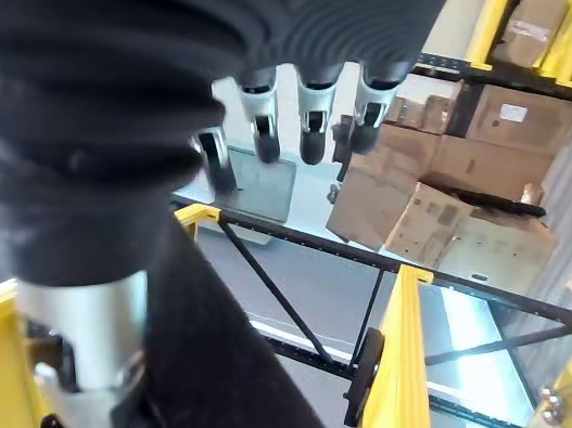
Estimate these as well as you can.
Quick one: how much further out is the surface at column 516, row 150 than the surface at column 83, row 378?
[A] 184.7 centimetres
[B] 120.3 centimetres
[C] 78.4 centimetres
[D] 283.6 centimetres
[B]

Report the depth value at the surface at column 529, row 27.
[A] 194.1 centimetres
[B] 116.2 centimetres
[B]

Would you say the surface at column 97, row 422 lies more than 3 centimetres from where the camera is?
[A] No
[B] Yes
[B]

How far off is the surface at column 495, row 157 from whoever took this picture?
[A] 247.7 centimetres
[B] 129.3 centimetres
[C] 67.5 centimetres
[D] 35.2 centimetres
[B]

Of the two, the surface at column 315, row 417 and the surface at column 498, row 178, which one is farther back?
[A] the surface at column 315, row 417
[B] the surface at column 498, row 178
[B]

